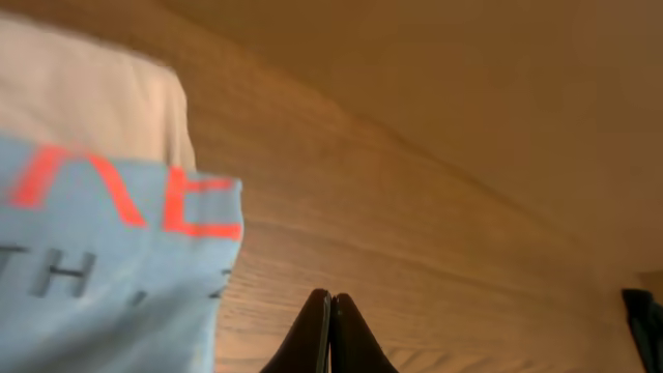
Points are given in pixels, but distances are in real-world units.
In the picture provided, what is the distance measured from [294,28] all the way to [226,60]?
0.070 metres

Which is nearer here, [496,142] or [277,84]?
[277,84]

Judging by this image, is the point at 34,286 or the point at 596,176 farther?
the point at 596,176

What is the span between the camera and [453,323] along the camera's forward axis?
0.382 m

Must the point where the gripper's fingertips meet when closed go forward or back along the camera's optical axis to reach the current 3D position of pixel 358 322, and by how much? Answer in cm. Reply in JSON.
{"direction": "back", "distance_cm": 2.3}

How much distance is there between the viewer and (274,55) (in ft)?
1.081

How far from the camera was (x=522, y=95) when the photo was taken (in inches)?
13.81

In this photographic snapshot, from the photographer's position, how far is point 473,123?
40.1cm

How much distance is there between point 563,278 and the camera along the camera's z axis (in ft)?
2.024

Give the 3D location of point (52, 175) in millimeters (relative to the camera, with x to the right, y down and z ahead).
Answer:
(-104, -5, 124)

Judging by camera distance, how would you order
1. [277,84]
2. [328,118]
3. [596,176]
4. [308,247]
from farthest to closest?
1. [596,176]
2. [328,118]
3. [277,84]
4. [308,247]

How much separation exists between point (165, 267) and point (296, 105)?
0.786 feet

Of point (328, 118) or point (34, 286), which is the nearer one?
point (34, 286)

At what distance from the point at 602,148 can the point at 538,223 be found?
9.41 inches

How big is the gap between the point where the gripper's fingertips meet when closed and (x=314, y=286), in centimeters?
19.9

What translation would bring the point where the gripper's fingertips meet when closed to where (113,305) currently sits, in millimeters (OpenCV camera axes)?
(-81, 10, 29)

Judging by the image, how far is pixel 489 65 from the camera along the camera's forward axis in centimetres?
31.8

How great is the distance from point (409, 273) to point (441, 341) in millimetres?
81

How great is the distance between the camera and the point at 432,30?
0.288 m

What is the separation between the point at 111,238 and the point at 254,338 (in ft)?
0.486

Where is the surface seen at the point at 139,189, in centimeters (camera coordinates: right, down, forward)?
(-8.1, 0.0, 14.0)

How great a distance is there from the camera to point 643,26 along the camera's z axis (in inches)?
10.59

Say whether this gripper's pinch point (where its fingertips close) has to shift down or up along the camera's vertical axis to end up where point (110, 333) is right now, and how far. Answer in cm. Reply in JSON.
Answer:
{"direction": "down", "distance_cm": 2.1}

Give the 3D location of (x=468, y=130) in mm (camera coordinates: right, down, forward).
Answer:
(167, -71, 413)

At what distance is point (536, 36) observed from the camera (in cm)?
28.4

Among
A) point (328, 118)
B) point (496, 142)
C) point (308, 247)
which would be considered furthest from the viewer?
point (496, 142)

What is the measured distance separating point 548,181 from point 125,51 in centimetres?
56.6
